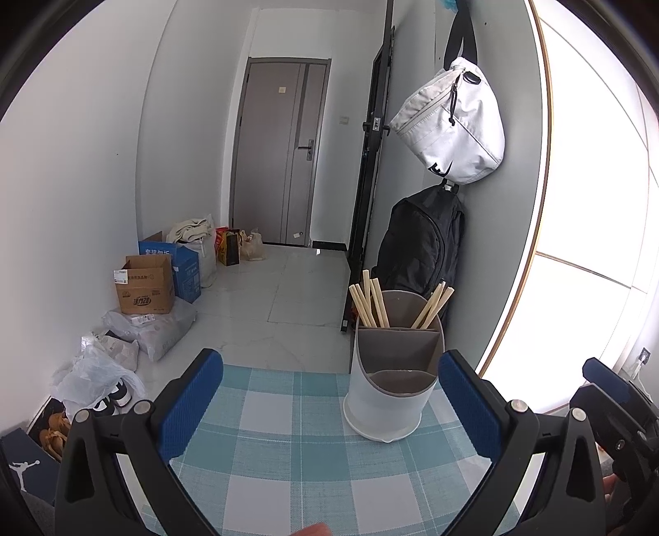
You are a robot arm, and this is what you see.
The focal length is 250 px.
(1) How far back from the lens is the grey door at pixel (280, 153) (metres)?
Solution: 2.236
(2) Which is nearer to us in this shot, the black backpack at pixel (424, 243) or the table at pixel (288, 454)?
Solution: table
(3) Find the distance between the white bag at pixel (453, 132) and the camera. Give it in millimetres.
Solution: 374
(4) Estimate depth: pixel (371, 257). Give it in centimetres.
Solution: 146.6
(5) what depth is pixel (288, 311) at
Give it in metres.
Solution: 1.388
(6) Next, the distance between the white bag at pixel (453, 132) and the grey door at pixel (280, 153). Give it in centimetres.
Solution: 222.0
